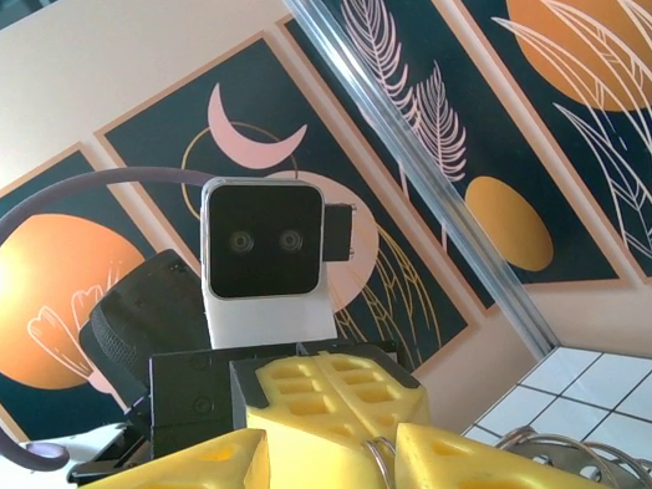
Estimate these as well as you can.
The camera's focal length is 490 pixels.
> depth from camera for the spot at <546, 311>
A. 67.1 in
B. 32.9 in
B
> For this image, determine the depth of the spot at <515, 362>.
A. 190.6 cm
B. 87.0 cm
B
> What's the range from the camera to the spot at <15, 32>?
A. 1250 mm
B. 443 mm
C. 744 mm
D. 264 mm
C
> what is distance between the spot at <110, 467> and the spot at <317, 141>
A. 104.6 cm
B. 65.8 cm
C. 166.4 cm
B
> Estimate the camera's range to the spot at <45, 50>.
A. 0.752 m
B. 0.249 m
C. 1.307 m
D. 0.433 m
A
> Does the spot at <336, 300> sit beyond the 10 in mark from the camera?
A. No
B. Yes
B
